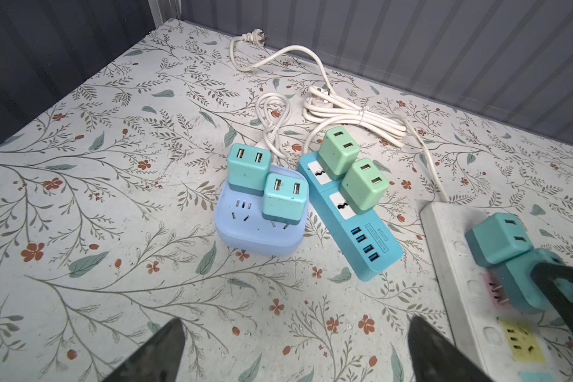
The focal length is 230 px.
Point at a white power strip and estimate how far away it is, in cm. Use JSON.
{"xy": [497, 335], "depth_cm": 22.5}
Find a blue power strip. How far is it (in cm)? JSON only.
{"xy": [368, 243], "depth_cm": 25.3}
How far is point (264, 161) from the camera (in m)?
0.23
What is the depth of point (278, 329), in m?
0.22
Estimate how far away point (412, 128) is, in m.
0.39
